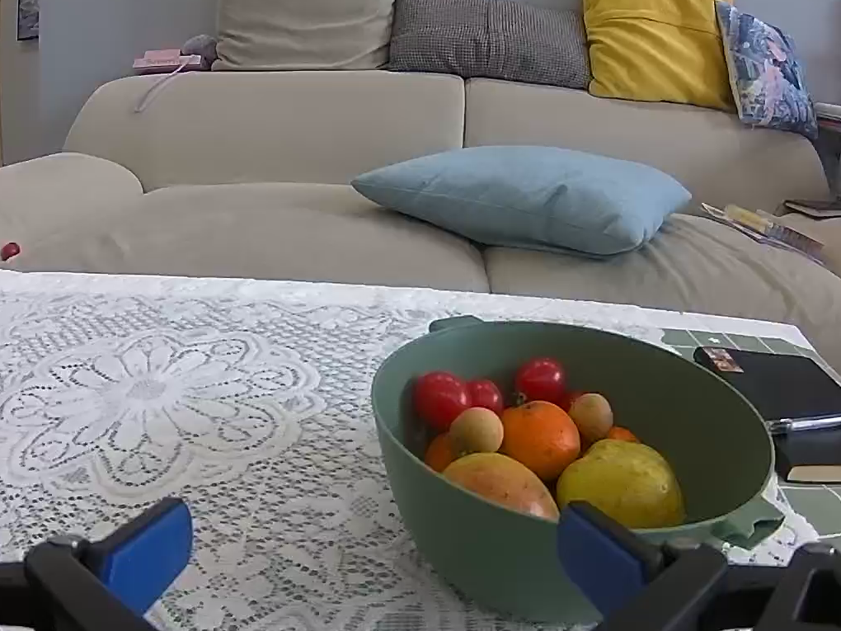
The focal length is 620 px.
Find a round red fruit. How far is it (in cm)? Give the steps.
Position in the image: (442, 397)
Edges: (420, 415), (459, 377)
Size in pixels = sqrt((459 - 420)^2 + (415 - 377)^2) = 54 px
Actual size ≈ 2.9 cm
Distance = focal length * actual size / size in pixels = 620 * 2.9 / 54 = 33.3 cm
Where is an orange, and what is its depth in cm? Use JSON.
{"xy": [542, 438], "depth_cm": 29.3}
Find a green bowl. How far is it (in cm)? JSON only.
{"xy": [488, 550], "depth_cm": 21.9}
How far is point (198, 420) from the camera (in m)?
0.411
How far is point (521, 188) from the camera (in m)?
0.818
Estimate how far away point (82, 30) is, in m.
1.444
